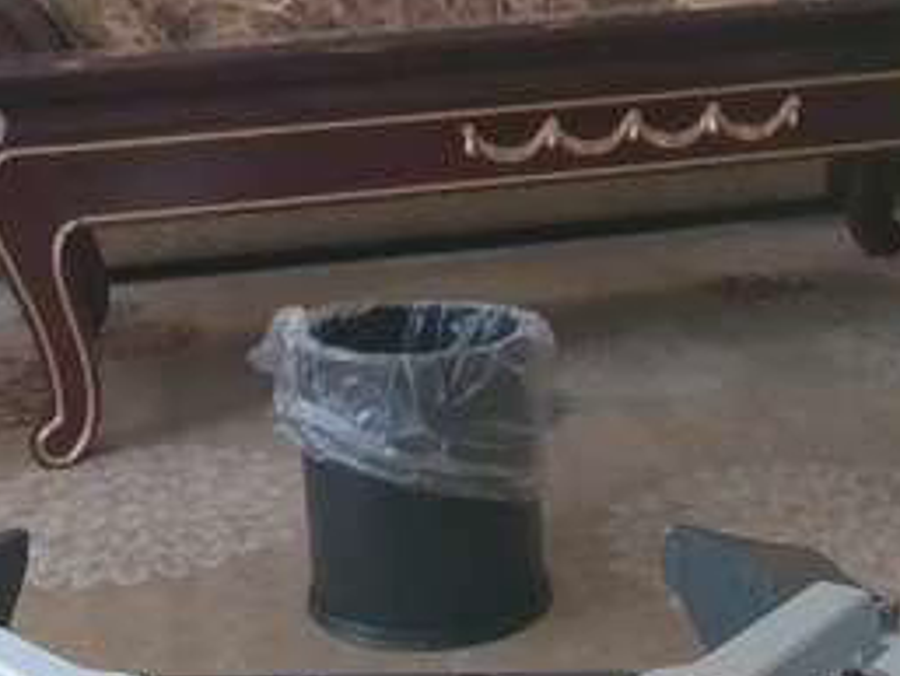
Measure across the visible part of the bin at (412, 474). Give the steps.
Actual size ≈ 20.4 cm
Edge pixels: (302, 474), (541, 474)
Size in pixels = 541 − 302 = 239 px
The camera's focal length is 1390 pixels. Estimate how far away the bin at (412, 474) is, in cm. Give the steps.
Depth = focal length × actual size / size in pixels = 1390 × 20.4 / 239 = 118.6 cm
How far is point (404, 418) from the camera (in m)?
1.145
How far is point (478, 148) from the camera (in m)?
1.776
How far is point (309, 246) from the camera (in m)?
2.955
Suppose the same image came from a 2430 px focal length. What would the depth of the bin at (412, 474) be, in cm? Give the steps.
Depth = focal length × actual size / size in pixels = 2430 × 20.4 / 239 = 207.4 cm
